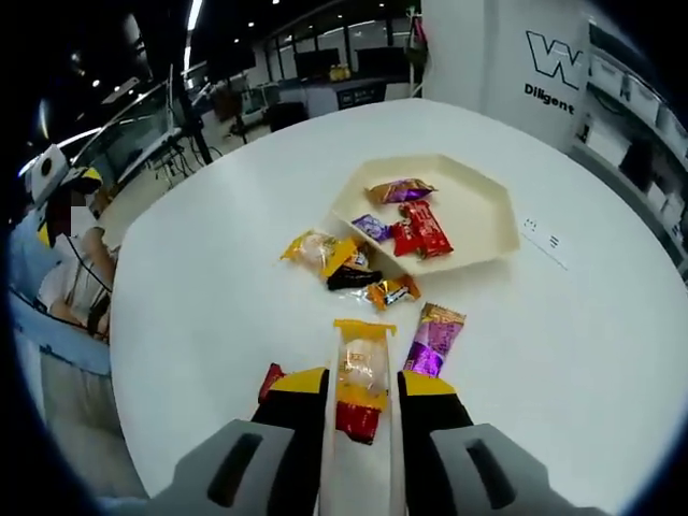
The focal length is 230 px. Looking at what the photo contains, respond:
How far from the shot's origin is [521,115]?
1.385 metres

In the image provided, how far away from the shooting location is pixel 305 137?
0.471 meters

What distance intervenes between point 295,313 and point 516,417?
21.0 cm

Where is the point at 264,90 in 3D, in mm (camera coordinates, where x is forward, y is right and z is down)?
(3177, -1826, -3514)

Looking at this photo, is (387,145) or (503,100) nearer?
(387,145)

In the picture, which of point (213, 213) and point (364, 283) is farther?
point (213, 213)

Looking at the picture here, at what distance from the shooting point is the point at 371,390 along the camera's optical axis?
5.35 inches

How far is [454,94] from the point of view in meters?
1.604

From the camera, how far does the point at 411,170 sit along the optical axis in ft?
0.962

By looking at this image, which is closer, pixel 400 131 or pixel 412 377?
pixel 412 377

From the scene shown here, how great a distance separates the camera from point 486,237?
0.219 meters

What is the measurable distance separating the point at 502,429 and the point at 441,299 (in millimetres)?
127

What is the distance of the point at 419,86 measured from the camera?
1.777 metres

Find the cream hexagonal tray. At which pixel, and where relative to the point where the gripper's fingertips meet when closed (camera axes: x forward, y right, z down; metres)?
[484,221], offset (0.106, 0.138, -0.110)

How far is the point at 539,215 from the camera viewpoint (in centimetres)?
25.0

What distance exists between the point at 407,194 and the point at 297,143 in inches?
13.44

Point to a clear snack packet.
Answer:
(360, 360)

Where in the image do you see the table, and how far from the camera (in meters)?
(194, 269), 0.238 meters

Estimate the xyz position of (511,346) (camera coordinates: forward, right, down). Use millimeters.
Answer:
(153, 131, 67)

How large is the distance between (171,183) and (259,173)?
10.958 feet
